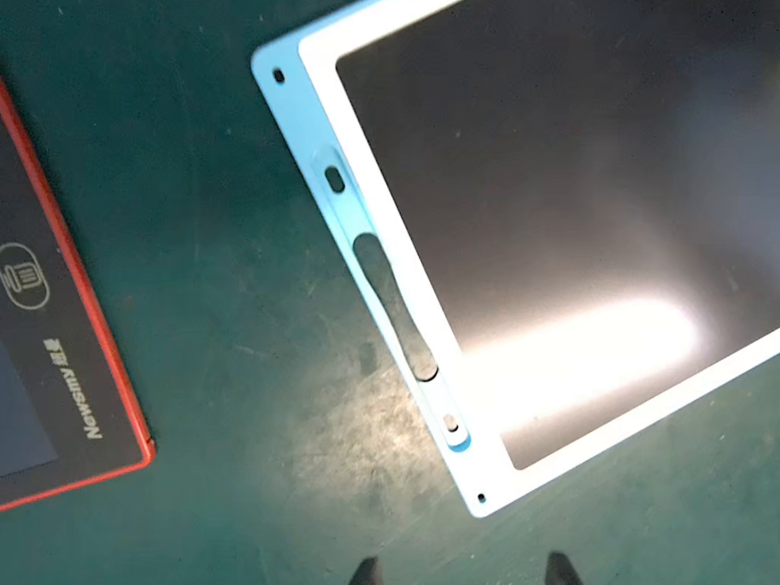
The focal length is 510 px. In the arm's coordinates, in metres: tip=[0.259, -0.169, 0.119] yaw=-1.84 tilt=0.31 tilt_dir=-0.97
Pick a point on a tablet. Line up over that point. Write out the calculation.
Tablet: at (646, 135)
Going straight down, the gripper lands at: (409, 336)
Error right in the image ≈ 0.093 m
Error up in the image ≈ 0.071 m
Image right, in the arm's axes = (cos(yaw), sin(yaw)) = (cos(-1.84), sin(-1.84)) = (-0.266, -0.964)
Image up, in the arm's axes = (-sin(yaw), cos(yaw)) = (0.964, -0.266)
Move = error right × image right + error up × image up = 0.093 × (-0.266, -0.964) + 0.071 × (0.964, -0.266) = (0.044, -0.109) m
New position = tip + move = (0.259, -0.169) + (0.044, -0.109) = (0.303, -0.278) m
Distance to move = √(0.044² + (-0.109)²) = 0.118 m
Lined up already (within 0.02 m)? 0.118 ≥ 0.02, so no
